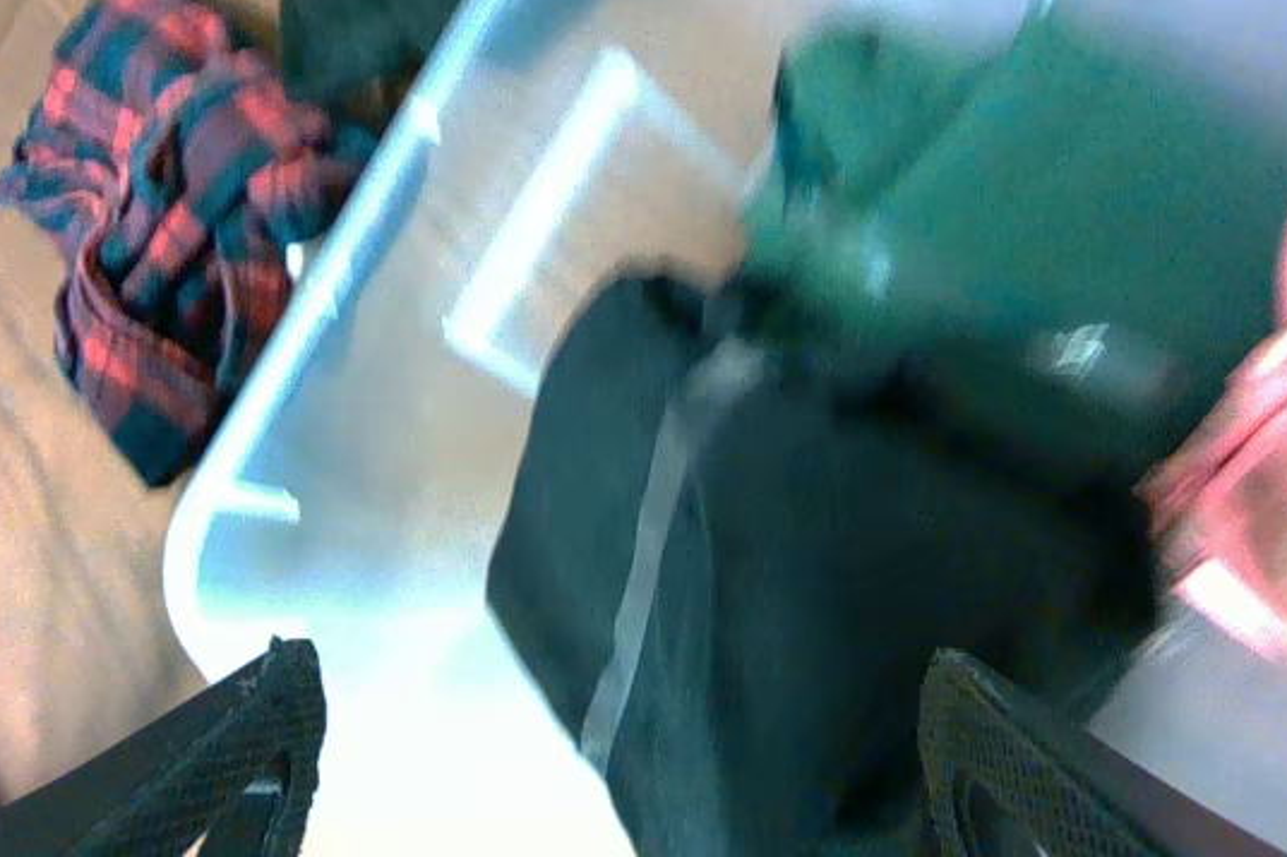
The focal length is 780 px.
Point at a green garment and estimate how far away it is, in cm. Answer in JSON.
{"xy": [1021, 207], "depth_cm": 18.8}
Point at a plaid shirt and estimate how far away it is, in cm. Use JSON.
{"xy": [178, 171], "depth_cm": 35.4}
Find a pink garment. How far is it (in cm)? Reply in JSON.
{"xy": [1271, 495], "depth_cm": 16.3}
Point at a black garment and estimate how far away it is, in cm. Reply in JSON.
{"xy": [865, 548], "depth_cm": 14.5}
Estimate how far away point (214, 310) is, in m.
0.36
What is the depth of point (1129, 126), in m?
0.18
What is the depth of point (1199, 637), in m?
0.20
